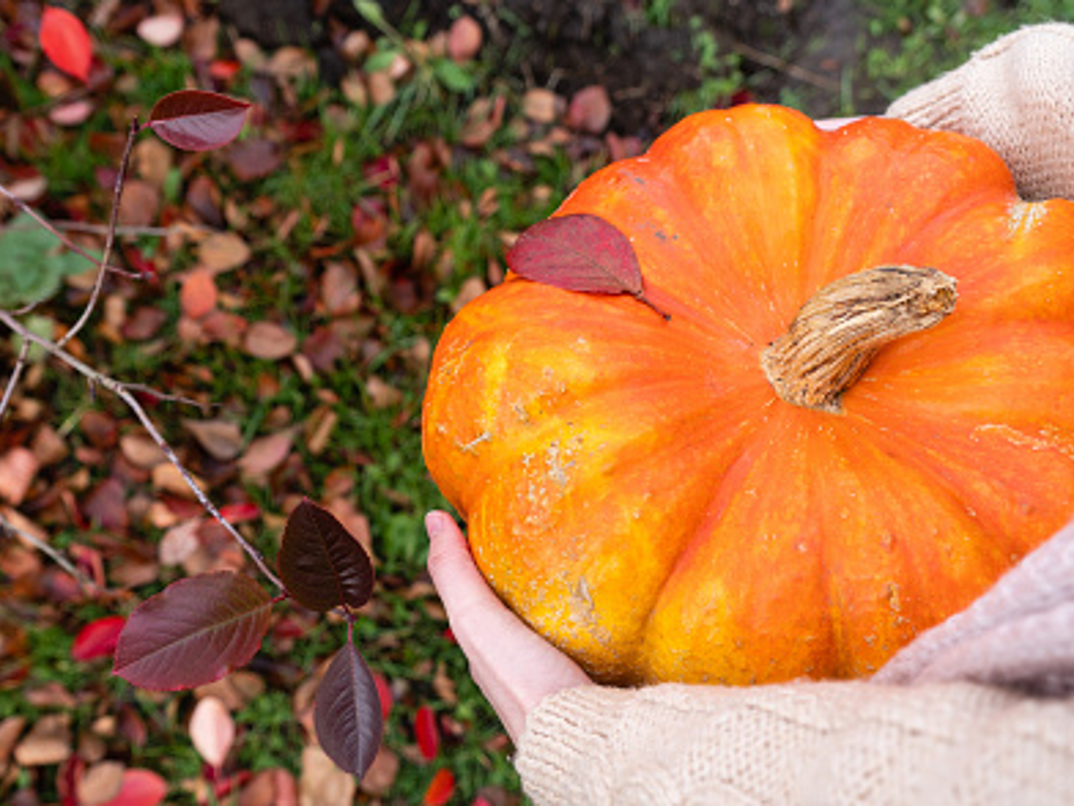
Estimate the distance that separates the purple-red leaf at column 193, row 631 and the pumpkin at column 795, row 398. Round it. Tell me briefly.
Close to 0.26 meters.

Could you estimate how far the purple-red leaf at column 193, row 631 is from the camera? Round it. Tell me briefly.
Estimated at 0.43 meters.

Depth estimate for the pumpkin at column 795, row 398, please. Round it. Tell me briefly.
0.44 meters.

